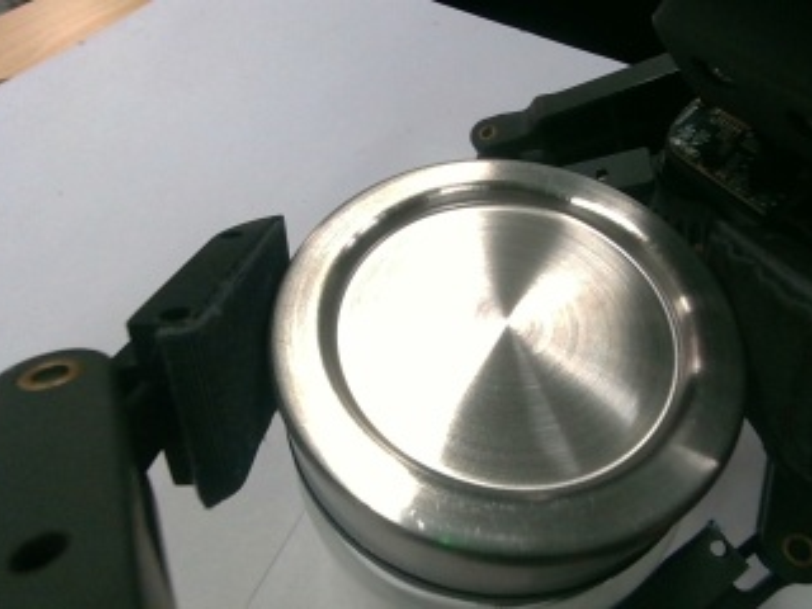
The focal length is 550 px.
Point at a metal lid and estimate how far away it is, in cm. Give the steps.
Location: (508, 374)
Edge pixels: (283, 398), (738, 356)
Apparent size = sqrt((738 - 283)**2 + (398 - 356)**2) = 457 px
True size ~ 6.6 cm
Depth = focal length * true size / apparent size = 550 * 6.6 / 457 = 7.9 cm
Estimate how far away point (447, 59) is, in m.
0.40
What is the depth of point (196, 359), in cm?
7.1
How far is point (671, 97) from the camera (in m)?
0.12
